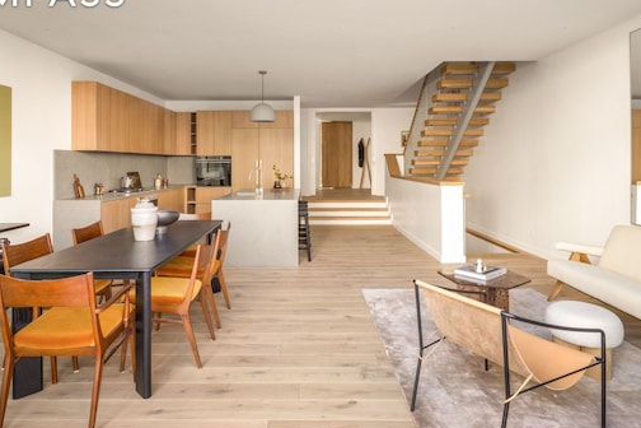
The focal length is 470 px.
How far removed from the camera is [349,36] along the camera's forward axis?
16.8 feet

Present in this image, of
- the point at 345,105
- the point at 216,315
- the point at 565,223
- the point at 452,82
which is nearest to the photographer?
the point at 216,315

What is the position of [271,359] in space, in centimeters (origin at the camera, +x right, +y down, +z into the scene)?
(-32, 95, 306)

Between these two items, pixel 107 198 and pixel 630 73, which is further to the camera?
pixel 107 198

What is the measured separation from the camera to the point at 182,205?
30.1ft

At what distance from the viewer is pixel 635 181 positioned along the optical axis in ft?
15.7

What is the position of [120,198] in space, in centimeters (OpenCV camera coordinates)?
(-265, -21, 620)

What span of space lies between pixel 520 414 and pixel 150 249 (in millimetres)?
2293

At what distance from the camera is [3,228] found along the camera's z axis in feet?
14.1

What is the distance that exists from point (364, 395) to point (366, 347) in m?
0.73

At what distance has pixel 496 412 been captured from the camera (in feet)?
7.83

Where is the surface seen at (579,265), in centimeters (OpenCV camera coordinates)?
(219, 44, 410)

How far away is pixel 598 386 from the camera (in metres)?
2.68

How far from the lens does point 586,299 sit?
4.62 meters

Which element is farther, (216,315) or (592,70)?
(592,70)

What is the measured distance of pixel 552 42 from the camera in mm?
5542

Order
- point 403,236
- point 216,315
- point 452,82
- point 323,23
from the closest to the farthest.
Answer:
point 216,315 < point 323,23 < point 452,82 < point 403,236

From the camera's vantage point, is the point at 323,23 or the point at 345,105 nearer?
the point at 323,23

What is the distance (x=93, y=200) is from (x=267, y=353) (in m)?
3.60

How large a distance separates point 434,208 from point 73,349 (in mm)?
5215

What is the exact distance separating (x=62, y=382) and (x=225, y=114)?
7.32m

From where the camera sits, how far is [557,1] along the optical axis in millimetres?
4203

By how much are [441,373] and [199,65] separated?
5.27 metres
